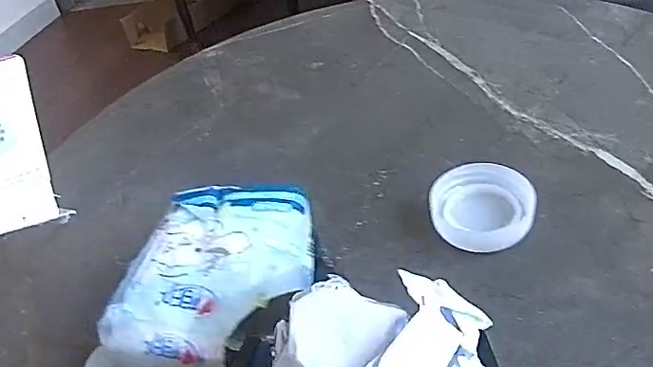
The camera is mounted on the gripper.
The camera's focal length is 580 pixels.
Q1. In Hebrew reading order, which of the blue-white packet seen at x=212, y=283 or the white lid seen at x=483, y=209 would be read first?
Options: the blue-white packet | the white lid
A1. the white lid

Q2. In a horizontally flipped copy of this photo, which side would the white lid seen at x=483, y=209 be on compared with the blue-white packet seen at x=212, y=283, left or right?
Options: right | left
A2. left

